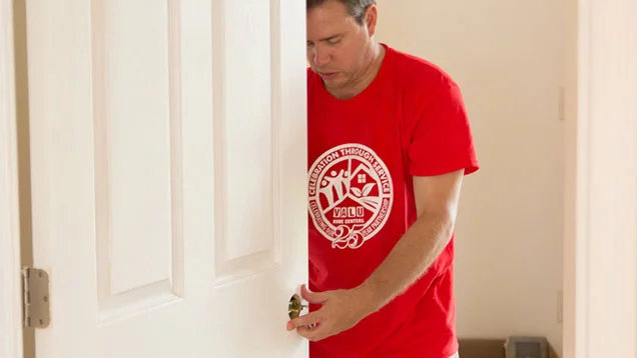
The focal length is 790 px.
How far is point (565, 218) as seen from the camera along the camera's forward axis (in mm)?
900

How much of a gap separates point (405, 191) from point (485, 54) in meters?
1.69

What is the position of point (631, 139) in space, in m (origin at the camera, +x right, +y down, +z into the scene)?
(0.32, -0.04, 0.81)

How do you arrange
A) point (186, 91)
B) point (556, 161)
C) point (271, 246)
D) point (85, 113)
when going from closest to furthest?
point (85, 113)
point (186, 91)
point (271, 246)
point (556, 161)

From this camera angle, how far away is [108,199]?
3.55ft

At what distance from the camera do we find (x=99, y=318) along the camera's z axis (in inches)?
42.0

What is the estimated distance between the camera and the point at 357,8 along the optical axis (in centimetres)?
177

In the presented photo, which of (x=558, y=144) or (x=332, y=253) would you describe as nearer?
(x=332, y=253)

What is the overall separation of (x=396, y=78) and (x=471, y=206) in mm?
1652

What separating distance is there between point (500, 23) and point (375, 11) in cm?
158

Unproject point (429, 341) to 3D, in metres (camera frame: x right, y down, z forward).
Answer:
(0.25, 0.36, 1.75)

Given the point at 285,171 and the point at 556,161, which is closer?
the point at 285,171

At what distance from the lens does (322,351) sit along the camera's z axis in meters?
1.81

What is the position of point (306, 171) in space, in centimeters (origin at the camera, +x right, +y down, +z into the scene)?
(-2, -2, 163)

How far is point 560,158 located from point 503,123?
0.90 ft

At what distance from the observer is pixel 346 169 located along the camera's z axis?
1754 mm

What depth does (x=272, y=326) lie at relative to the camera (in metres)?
1.52

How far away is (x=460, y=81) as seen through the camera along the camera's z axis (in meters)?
3.29

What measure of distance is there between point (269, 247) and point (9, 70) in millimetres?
706

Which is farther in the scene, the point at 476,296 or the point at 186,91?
the point at 476,296

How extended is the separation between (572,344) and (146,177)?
632 millimetres

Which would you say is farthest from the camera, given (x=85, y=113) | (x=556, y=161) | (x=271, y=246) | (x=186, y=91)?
(x=556, y=161)

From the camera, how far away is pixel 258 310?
1.47 metres
